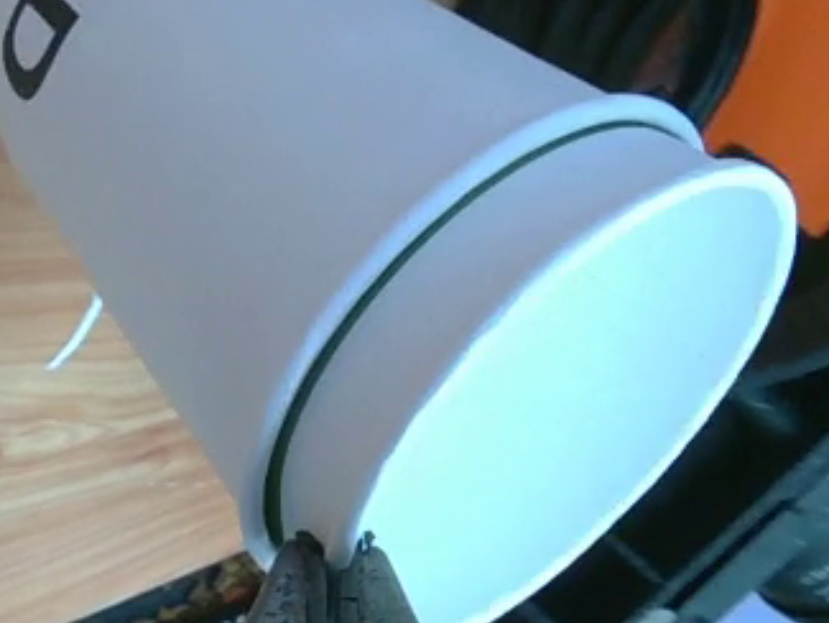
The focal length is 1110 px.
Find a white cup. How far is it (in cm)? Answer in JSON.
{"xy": [434, 264], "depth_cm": 13.0}
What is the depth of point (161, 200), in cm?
16.4
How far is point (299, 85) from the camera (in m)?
0.152
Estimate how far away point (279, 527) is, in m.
0.148
